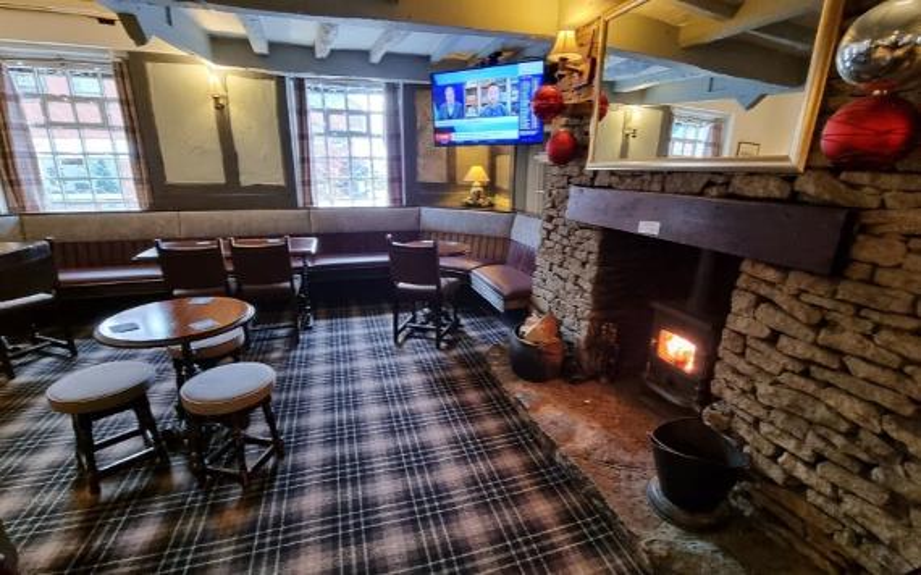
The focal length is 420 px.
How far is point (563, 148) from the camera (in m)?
2.801
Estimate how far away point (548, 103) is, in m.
2.732
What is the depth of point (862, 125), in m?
1.218
